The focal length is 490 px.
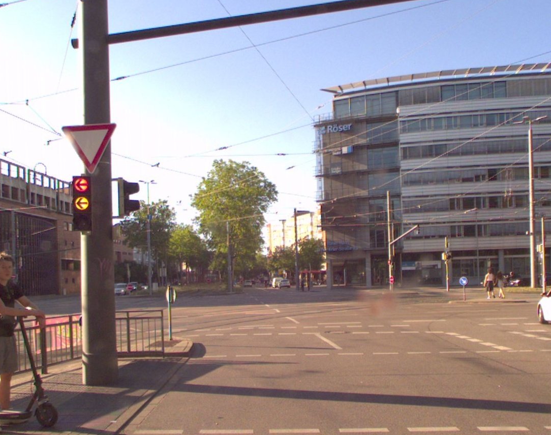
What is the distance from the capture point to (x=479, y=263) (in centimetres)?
5850

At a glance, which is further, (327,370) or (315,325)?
(315,325)

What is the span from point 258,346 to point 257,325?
205 inches

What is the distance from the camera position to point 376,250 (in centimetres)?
6288

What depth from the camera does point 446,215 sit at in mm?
60104

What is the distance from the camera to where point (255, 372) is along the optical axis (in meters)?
8.06

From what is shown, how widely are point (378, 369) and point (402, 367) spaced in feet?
1.61

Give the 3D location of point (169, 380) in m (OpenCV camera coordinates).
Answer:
(-1.68, 2.54, 7.48)

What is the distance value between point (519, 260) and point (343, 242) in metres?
21.1

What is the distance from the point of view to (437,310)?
2119 cm

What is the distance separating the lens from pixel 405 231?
60.8 meters

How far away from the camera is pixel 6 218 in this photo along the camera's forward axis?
6738cm

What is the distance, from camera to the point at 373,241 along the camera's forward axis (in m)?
61.7

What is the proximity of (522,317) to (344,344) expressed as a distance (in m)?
9.58

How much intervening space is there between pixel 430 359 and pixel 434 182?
54.8m

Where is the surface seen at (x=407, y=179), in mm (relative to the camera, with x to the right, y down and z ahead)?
(16000, -4448, 61521)

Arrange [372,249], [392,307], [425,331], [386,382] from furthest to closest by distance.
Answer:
[372,249]
[392,307]
[425,331]
[386,382]

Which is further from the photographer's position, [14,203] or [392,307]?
[14,203]

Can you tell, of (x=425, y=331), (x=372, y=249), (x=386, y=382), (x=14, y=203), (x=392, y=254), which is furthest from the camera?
(x=14, y=203)

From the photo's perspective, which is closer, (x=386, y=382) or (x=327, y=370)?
(x=386, y=382)

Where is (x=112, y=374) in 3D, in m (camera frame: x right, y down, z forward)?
(-2.53, 2.40, 7.34)

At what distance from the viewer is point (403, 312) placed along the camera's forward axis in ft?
65.6

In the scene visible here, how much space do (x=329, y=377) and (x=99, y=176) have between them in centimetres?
469
